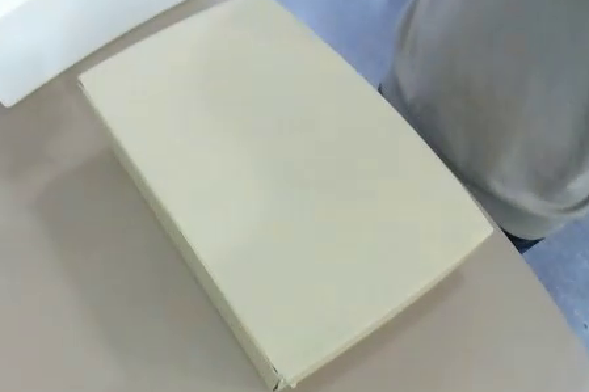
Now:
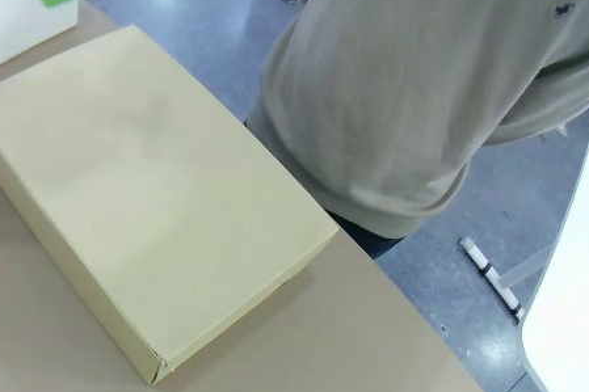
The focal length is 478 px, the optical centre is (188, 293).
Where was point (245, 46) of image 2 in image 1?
[387, 11]
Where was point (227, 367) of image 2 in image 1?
[358, 377]
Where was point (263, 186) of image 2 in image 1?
[408, 178]
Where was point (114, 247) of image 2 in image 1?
[238, 244]
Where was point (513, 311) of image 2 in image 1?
out of view
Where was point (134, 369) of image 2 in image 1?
[257, 372]
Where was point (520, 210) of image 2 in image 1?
out of view
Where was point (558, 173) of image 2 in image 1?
out of view
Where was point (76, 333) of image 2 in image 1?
[197, 329]
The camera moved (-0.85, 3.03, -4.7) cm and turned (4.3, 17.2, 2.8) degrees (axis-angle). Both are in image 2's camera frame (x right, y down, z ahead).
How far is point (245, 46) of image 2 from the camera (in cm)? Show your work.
Match in image 1: (387, 11)
Lens distortion: too large to triangulate
Depth by eye ≈ 207.0 cm
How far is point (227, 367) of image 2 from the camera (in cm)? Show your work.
Match in image 1: (358, 377)
Lens distortion: too large to triangulate
Depth by eye ≈ 50.1 cm
